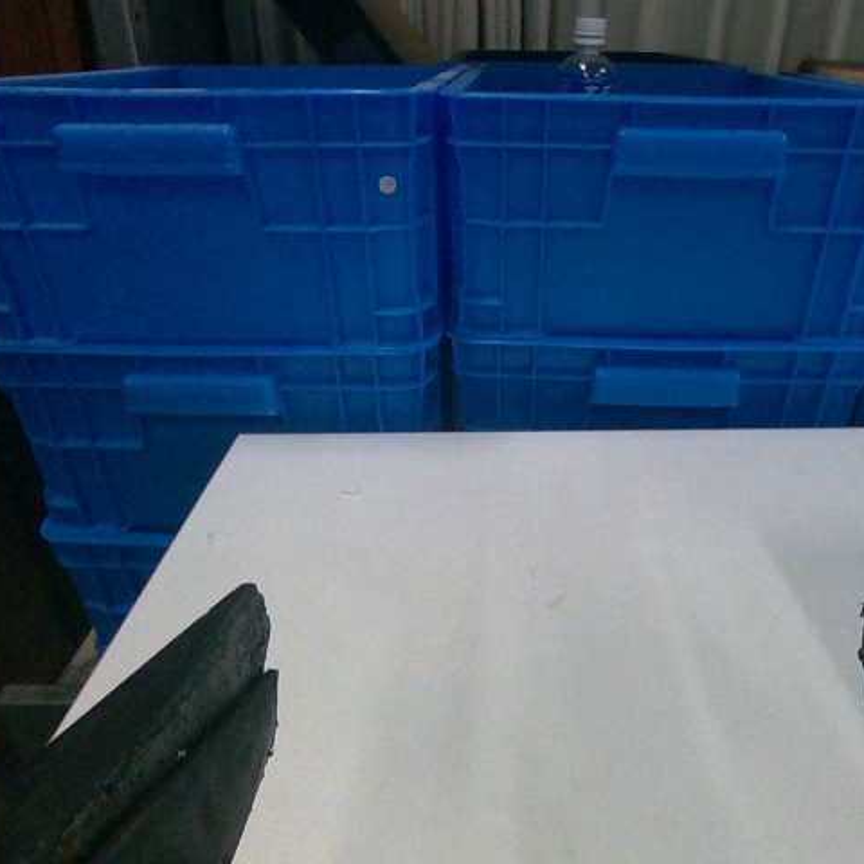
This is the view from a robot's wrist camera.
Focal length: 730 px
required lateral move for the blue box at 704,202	Right.
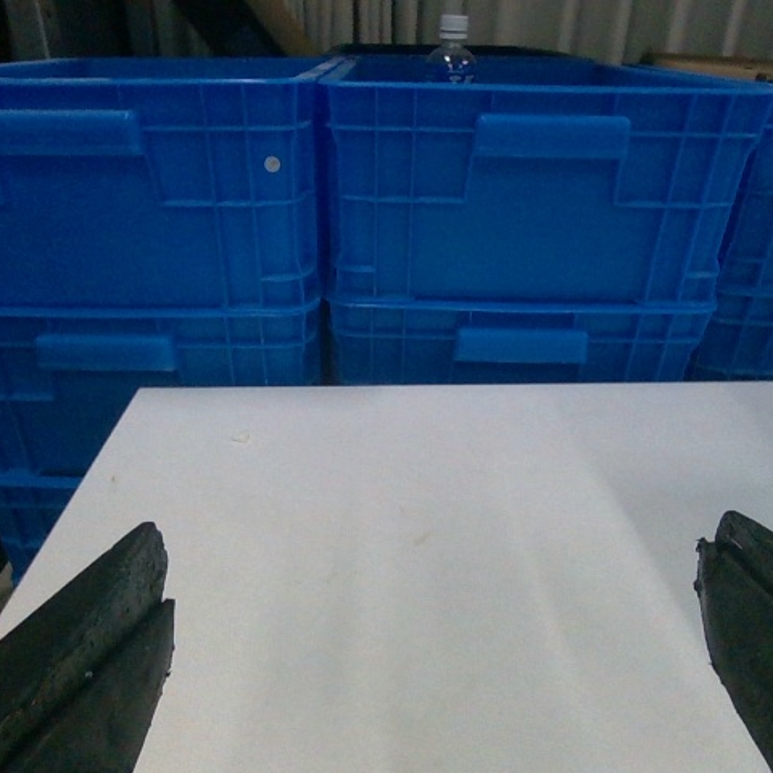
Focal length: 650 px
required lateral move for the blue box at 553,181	Right.
